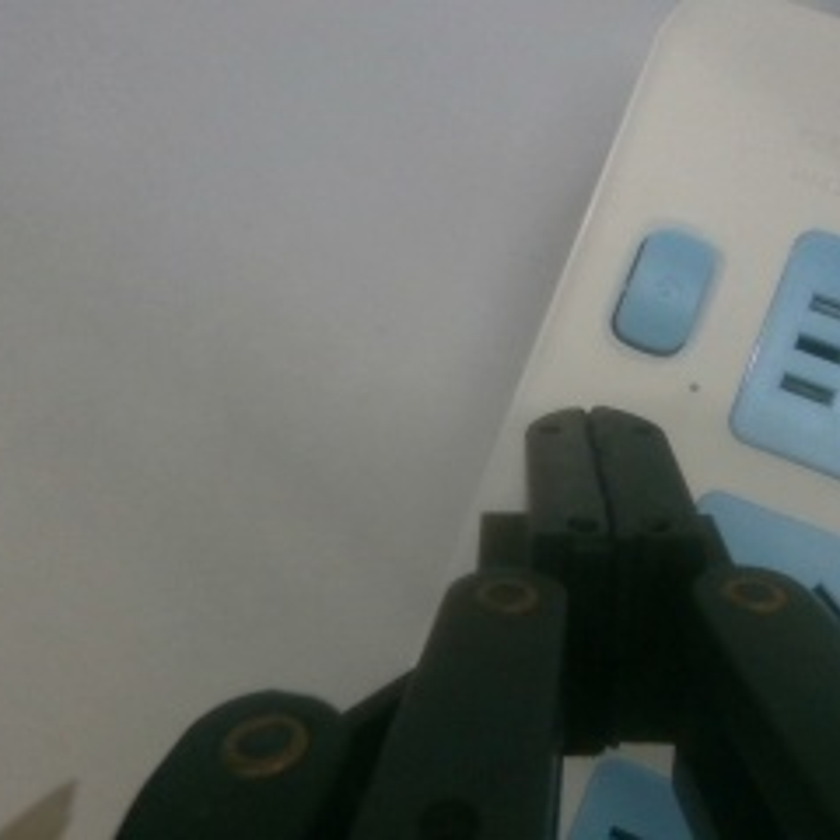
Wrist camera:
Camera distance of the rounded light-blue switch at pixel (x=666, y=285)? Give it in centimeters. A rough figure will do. 12 centimeters
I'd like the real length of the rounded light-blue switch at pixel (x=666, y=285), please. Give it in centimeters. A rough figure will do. 2 centimeters
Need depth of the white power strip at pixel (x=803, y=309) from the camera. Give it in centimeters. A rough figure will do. 11 centimeters
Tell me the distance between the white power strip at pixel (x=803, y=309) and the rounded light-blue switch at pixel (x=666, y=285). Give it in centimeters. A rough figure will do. 2 centimeters
